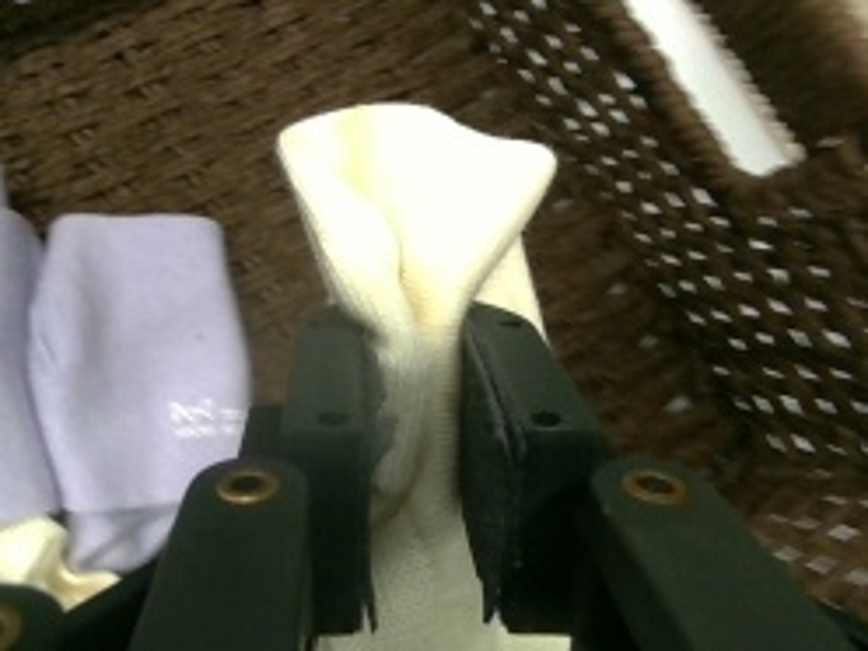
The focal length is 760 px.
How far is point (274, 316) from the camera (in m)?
0.242
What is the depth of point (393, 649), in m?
0.109
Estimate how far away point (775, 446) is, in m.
0.245
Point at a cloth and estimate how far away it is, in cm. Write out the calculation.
Pixel: (138, 358)
Opposite edges: (36, 405), (245, 363)
Size in the image = √((245 − 36)² + (405 − 363)²) = 213 px
Real size ≈ 5.7 cm
Depth = focal length × real size ÷ size in the image = 760 × 5.7 ÷ 213 = 20.3 cm
